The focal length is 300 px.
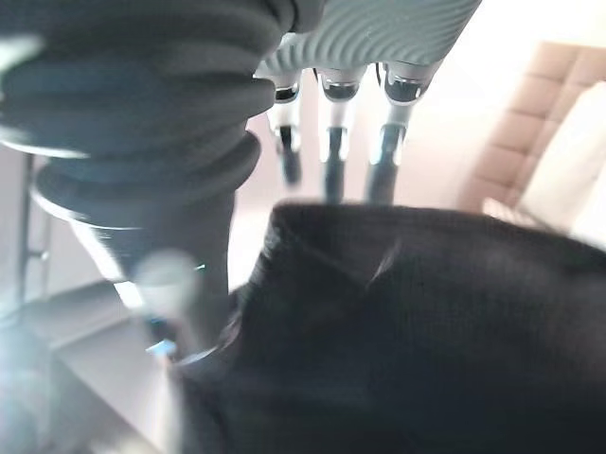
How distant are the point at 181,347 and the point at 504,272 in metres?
0.104

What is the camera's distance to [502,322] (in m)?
0.113

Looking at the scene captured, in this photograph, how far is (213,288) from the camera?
71 millimetres

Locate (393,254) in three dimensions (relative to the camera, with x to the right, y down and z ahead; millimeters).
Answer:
(32, 4, 91)

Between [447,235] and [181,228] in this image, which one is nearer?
[181,228]

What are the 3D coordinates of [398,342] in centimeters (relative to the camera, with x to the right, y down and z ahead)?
(3.0, 2.8, 8.3)

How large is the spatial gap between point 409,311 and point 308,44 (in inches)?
2.96

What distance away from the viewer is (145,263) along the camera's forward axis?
0.199 feet

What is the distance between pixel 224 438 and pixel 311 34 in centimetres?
10.1

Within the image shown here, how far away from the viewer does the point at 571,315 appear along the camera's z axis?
3.36 inches

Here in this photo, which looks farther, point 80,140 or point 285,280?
point 285,280

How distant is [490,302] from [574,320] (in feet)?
0.104

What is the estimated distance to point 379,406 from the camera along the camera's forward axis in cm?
7.8

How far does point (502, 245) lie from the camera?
9.1cm

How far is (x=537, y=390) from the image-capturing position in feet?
0.255

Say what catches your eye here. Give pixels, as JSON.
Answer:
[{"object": "black cloth", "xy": [426, 322]}]

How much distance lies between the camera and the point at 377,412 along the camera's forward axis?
0.077 meters
